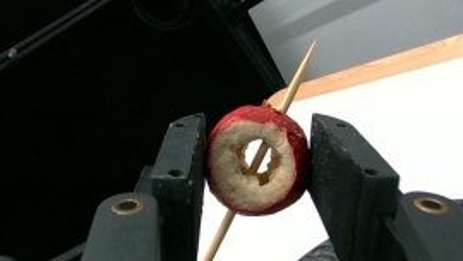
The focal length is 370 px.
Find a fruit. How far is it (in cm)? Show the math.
Position in the image: (256, 194)
Edge pixels: (257, 107), (257, 213)
Apparent span = 213 − 107 = 106 px
True span ≈ 2.9 cm
Distance from the camera = focal length × true span ÷ apparent span = 370 × 2.9 ÷ 106 = 10.1 cm
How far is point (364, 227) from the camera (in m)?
0.075
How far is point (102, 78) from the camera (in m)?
1.231
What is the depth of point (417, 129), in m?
0.293
